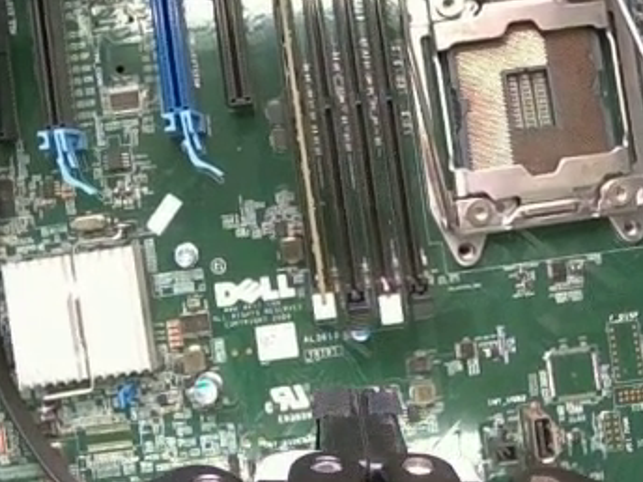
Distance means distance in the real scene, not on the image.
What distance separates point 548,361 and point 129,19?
18.3cm

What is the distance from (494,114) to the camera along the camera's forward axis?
245 millimetres

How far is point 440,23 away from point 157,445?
0.170 meters

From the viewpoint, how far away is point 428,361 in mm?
250

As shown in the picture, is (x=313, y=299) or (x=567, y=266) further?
(x=567, y=266)

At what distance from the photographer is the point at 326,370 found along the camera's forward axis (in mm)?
251

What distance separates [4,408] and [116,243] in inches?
2.64

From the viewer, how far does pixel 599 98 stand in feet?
0.804

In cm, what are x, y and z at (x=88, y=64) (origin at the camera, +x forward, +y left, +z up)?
(24.7, 8.0, 6.0)

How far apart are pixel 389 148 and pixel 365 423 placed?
0.123 meters

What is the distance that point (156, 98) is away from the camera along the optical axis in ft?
0.811

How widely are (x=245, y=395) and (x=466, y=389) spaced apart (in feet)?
0.242

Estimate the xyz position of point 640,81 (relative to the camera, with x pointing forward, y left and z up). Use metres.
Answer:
(0.246, -0.107, 0.054)

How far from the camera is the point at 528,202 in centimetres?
24.4

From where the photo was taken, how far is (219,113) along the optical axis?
247 mm

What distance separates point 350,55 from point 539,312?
0.352ft

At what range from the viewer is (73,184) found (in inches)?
9.11

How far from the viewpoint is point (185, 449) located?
0.823 ft

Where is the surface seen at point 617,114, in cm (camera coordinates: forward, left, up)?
(24.6, -10.0, 4.3)
